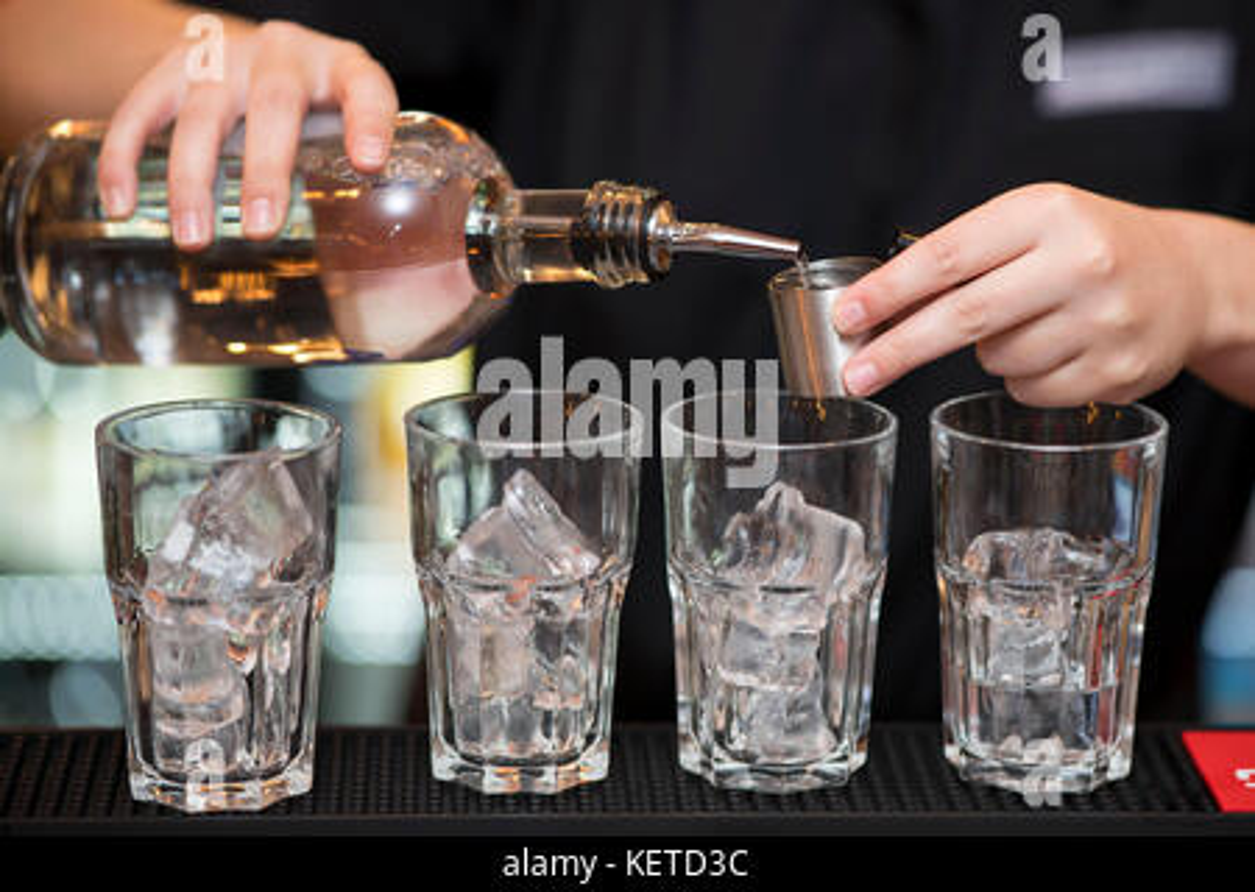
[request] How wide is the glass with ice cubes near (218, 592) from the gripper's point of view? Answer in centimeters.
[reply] about 7.5 centimeters
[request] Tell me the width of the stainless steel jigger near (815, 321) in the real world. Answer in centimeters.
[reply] about 3.4 centimeters
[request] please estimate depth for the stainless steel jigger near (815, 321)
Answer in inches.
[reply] about 38.8 inches
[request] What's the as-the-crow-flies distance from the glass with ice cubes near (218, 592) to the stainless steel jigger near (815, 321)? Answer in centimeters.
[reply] about 22.8 centimeters
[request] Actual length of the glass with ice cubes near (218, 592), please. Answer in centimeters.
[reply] about 14.2 centimeters
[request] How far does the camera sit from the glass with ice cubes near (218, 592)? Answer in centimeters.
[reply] about 96.8 centimeters
